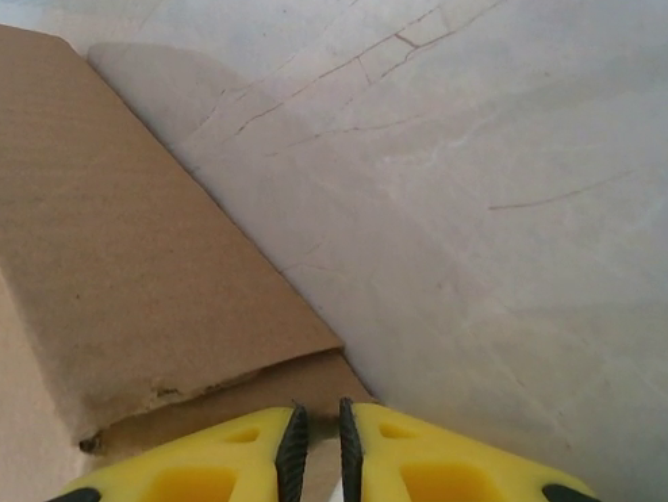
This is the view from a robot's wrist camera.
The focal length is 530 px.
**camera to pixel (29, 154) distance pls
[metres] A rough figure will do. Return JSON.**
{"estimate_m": 0.12}

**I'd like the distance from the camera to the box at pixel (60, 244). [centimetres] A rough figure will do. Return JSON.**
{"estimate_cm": 10}

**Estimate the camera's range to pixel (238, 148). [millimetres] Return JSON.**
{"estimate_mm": 125}

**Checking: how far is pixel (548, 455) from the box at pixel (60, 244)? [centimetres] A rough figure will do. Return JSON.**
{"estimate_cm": 9}

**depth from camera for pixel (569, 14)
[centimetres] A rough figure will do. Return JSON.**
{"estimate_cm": 7}

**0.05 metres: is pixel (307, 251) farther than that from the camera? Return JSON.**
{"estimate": true}

